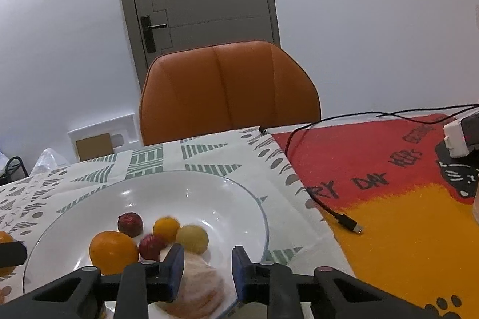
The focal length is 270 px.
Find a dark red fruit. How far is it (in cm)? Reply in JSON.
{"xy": [131, 223], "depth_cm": 25.6}
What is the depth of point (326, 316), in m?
0.07
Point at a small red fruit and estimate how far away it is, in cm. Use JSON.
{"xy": [150, 246], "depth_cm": 21.3}
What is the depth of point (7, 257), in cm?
14.1
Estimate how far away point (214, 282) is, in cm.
12.0
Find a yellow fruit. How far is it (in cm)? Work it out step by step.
Pixel: (193, 238)
Opposite edges: (176, 234), (208, 243)
Apparent size = √((208 − 176)² + (243 − 234)²) = 33 px
Actual size ≈ 2.7 cm
Distance from the camera = focal length × actual size / apparent size = 270 × 2.7 / 33 = 22.1 cm
